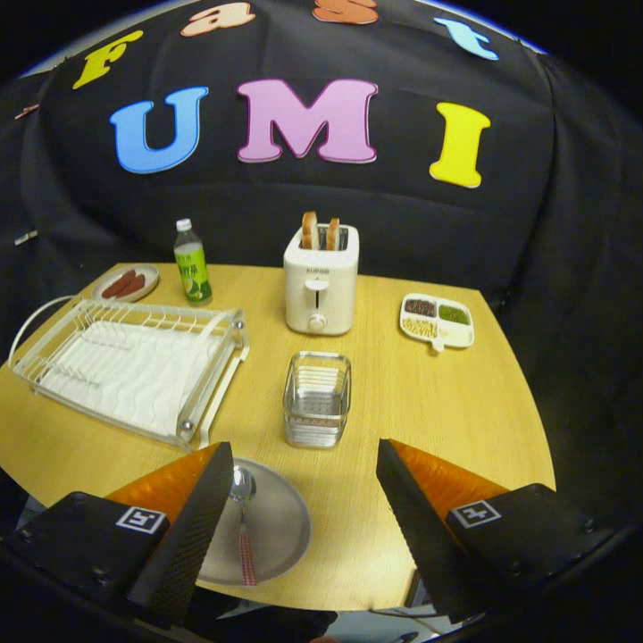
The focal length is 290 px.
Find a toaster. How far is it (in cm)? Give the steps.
Location: (321, 271)
Edge pixels: (285, 279), (355, 279)
Apparent size = 355 - 285 = 70 px
Real size: about 11.1 cm
Distance from the camera = focal length * real size / apparent size = 290 * 11.1 / 70 = 46.0 cm
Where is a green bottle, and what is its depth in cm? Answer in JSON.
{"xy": [189, 246], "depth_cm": 51.3}
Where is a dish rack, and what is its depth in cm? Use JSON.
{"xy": [134, 363], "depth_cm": 43.6}
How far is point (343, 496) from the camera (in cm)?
27.3
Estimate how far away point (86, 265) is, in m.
0.855
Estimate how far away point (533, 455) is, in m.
0.282
